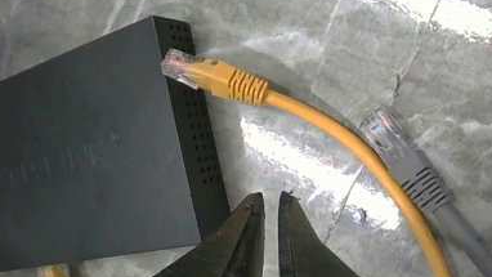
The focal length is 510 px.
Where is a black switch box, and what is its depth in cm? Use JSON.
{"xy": [88, 159], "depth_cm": 23.6}
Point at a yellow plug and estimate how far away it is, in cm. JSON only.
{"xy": [222, 79], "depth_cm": 19.9}
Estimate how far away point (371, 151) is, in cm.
19.8
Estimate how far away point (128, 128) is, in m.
0.22
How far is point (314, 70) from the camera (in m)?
0.21
